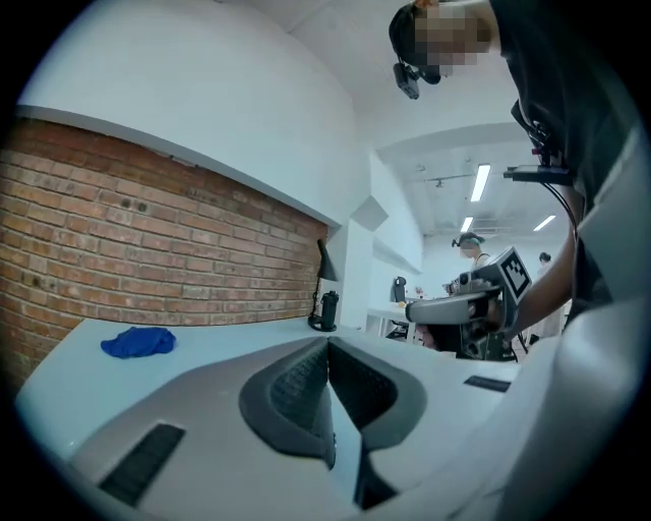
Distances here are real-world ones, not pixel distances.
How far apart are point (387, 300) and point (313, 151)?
2.473 m

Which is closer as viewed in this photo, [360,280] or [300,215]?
[300,215]

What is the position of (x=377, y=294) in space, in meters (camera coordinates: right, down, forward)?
(0.773, 0.510, 2.166)

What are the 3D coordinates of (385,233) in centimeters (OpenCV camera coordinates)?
(72.1, -32.1, 177.2)

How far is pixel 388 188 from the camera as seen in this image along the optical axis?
1285 millimetres

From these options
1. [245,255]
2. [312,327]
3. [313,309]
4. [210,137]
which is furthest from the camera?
[313,309]

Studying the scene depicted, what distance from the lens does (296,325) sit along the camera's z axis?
80.7 cm

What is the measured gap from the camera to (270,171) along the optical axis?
2.081 ft

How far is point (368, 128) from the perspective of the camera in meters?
1.192

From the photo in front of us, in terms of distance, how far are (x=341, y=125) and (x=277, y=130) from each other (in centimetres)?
78.2

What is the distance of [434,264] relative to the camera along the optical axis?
15.969 feet

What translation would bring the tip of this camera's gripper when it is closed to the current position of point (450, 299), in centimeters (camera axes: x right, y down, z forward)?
(14.3, -0.5, 4.3)

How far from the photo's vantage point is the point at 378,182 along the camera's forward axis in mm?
1114

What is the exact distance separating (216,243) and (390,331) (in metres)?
3.031

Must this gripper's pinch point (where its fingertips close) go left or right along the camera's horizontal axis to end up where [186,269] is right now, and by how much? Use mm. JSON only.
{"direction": "left", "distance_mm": 569}

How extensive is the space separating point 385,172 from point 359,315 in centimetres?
130.0

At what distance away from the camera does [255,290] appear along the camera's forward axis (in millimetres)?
744

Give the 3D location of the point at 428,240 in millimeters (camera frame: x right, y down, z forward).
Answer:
(3903, -733, 5145)

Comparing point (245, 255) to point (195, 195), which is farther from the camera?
point (245, 255)

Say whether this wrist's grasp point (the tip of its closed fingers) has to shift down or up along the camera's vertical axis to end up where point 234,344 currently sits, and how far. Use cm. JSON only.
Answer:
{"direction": "down", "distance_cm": 25.8}

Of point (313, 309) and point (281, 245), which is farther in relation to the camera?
point (313, 309)

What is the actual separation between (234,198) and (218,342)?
621 mm

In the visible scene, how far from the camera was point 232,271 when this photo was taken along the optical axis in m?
0.652

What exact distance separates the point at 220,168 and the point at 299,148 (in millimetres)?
464

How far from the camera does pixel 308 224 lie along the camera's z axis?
3.359ft

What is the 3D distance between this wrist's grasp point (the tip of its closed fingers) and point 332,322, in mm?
741

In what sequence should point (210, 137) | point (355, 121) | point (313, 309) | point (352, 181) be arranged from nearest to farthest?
point (210, 137)
point (313, 309)
point (352, 181)
point (355, 121)
